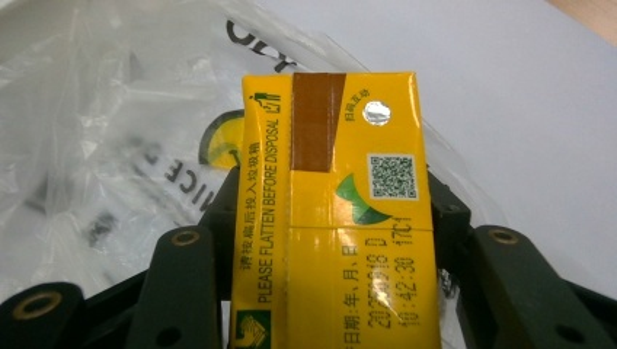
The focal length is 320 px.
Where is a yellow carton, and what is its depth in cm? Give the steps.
Position in the image: (335, 274)
Edges: (237, 210), (430, 210)
Apparent span = 430 - 237 = 193 px
Real span ~ 4.5 cm
Depth = focal length * real span / apparent span = 320 * 4.5 / 193 = 7.5 cm
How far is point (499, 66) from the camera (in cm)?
24.5
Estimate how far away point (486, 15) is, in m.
0.262
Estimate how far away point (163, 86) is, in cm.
21.7
